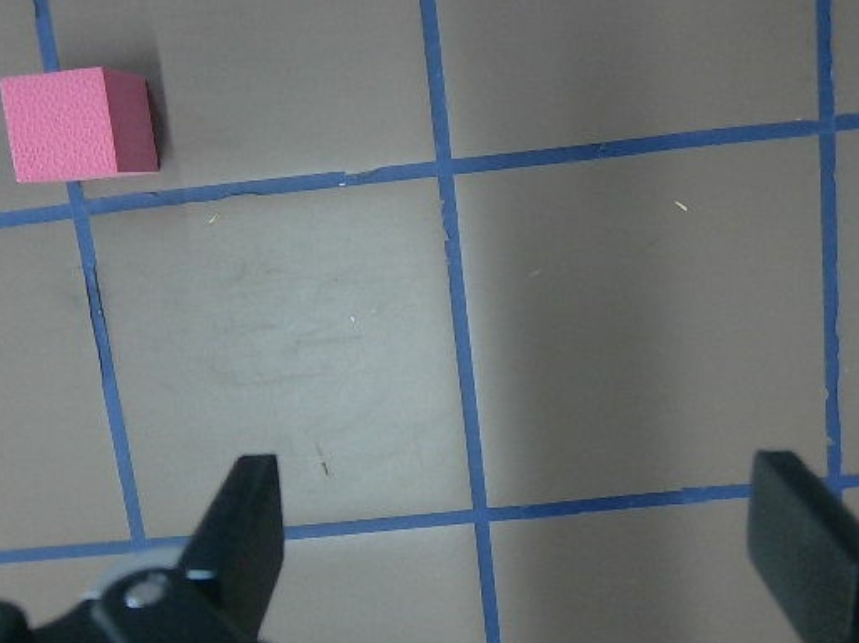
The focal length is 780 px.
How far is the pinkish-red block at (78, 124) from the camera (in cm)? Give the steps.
True size ≈ 6.0 cm
Opposite edges: (72, 71), (85, 177)
Size in pixels = √((85 - 72)² + (177 - 71)²) = 107 px
Distance = focal length · true size / size in pixels = 780 · 6.0 / 107 = 43.7 cm
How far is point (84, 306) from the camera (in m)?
0.522
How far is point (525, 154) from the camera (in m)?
0.497
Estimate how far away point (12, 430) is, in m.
0.539
